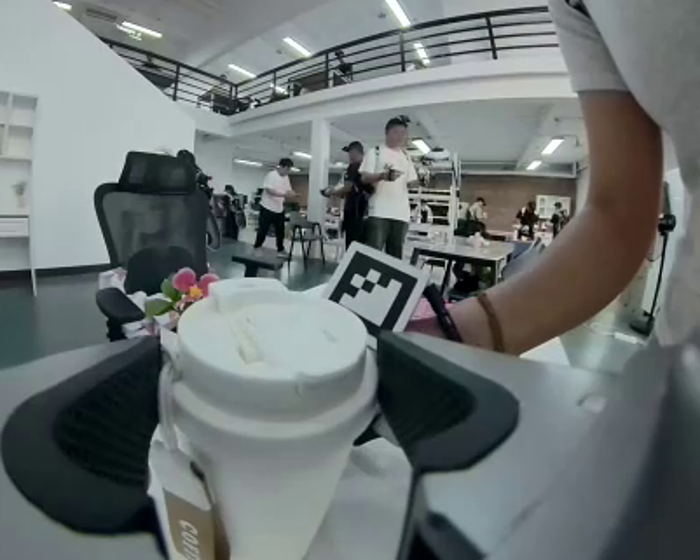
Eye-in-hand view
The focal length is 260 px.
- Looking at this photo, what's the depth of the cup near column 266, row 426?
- 8.8 cm
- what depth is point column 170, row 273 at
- 91.5 cm
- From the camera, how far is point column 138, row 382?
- 8.2 cm
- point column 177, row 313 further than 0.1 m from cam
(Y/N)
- Y
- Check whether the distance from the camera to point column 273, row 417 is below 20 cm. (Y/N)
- Y
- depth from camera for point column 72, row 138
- 137.7 cm
